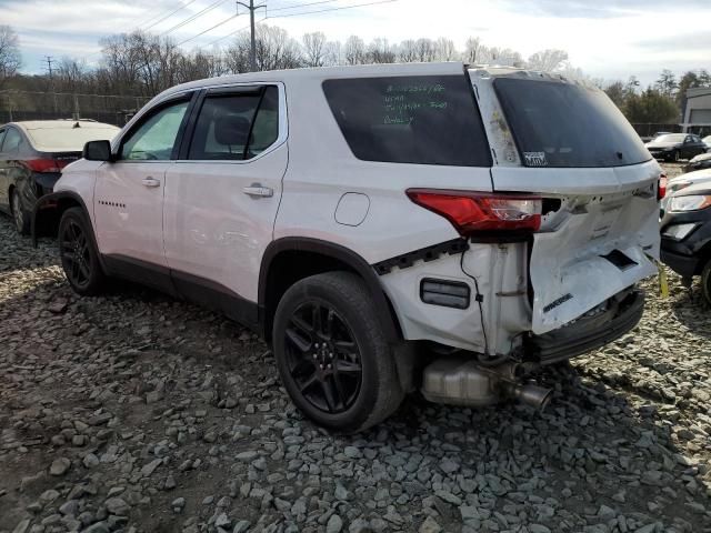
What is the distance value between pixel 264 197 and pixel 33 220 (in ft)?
12.0

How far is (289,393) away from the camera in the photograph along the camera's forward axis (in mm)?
3299

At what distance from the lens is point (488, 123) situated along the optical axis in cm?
249

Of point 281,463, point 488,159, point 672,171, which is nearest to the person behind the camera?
point 488,159

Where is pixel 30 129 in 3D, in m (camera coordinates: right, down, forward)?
(-4.39, -1.85, 7.84)

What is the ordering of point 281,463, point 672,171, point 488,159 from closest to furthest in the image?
point 488,159 → point 281,463 → point 672,171

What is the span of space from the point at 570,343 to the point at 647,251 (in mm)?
1039

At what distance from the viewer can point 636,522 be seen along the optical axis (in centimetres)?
250

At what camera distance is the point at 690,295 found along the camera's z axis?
5285 mm

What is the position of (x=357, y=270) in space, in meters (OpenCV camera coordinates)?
(0.01, 0.02, 2.80)

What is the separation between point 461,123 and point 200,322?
9.82 feet

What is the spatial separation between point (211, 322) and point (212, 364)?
797mm

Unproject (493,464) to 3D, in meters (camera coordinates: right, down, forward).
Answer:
(0.69, 0.99, 2.90)

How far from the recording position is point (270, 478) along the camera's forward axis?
9.11 feet

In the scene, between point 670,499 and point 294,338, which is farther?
point 294,338

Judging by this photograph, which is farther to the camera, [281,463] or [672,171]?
[672,171]

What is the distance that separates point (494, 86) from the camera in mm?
2564

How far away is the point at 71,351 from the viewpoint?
4230 mm

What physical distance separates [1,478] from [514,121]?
9.53ft

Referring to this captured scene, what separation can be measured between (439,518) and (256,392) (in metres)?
1.49

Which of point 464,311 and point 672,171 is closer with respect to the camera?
point 464,311

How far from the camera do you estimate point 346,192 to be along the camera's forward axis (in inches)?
111

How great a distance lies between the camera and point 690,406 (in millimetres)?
3447
